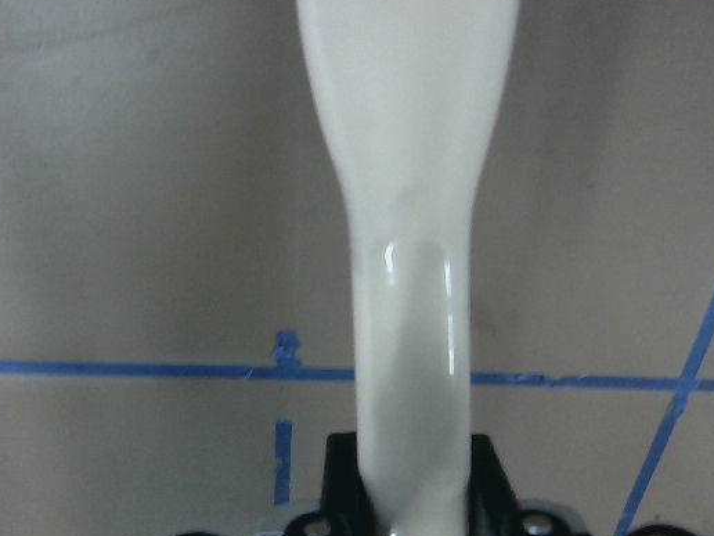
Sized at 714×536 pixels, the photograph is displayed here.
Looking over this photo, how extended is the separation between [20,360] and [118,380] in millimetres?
54

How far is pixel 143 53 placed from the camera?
0.920ft

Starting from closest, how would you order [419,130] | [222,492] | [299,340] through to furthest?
[419,130] < [299,340] < [222,492]

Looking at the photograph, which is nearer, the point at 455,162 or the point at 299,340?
the point at 455,162

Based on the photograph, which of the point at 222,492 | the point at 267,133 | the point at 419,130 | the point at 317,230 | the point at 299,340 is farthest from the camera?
the point at 222,492

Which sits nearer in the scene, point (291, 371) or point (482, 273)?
point (482, 273)

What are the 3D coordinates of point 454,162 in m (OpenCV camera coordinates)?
(0.019, -0.021, 0.125)

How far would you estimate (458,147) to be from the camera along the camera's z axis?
124 millimetres

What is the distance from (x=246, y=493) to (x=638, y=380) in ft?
0.841

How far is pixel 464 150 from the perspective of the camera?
12.5 centimetres

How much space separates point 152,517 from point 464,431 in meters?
0.360

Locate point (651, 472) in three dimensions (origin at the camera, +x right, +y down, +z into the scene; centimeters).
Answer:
(19.7, 13.7, 43.3)

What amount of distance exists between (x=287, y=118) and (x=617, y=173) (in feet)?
0.546

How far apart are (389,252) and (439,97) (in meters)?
0.031

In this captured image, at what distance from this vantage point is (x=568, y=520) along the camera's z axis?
118 mm

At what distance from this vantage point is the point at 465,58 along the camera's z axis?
0.119 m

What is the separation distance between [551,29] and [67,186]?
238 mm

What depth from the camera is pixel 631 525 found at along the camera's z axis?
45.9 centimetres

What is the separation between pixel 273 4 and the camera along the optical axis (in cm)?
27.3

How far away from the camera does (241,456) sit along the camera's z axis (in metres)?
0.406

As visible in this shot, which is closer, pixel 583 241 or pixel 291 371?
pixel 583 241

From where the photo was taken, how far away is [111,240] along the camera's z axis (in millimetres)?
326

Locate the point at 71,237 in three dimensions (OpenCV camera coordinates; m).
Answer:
(-0.144, -0.015, 0.324)
